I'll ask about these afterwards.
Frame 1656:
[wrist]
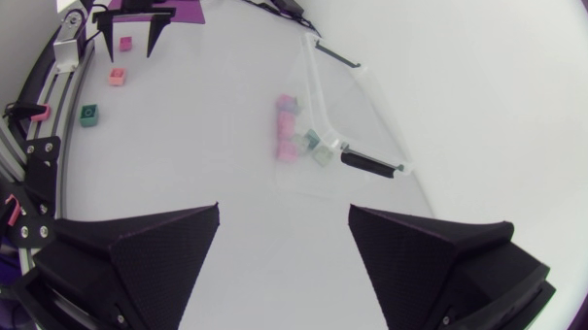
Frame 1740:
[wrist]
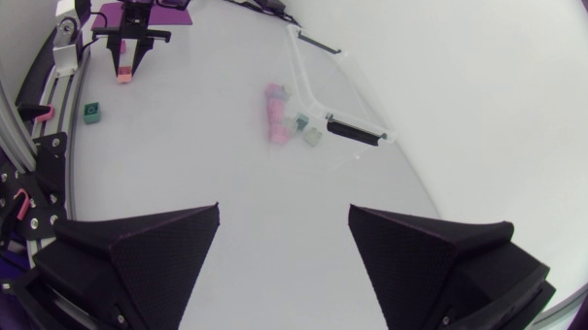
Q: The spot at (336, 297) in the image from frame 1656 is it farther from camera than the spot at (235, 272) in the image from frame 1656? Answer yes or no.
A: yes
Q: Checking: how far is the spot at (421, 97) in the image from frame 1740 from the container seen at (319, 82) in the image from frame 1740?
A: 36.8 cm
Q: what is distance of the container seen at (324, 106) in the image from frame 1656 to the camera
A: 26.1 cm
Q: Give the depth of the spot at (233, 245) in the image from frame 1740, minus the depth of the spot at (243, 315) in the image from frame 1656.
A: 5.4 cm
